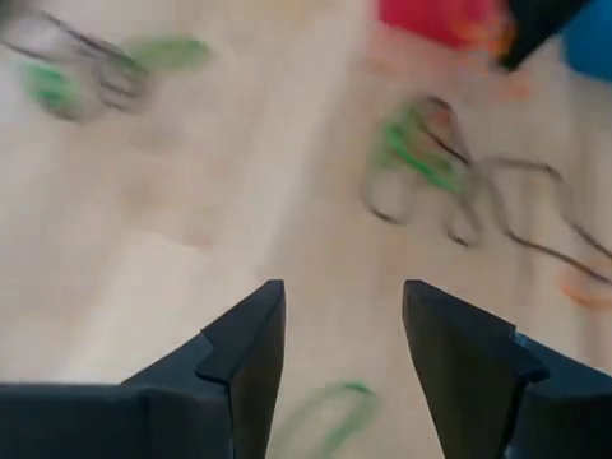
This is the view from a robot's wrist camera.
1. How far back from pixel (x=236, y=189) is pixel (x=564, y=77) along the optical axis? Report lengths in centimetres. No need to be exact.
12
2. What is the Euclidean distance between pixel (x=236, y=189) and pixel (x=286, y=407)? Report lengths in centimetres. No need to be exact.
16
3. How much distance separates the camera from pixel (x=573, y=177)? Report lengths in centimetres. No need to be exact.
38
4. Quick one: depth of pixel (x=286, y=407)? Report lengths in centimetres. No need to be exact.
25
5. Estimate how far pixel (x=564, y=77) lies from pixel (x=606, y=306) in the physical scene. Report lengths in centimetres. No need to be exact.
26
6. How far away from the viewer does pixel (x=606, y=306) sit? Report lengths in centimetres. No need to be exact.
32
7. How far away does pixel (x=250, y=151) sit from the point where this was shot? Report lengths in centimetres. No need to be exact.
34
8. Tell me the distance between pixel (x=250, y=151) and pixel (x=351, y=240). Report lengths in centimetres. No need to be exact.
11
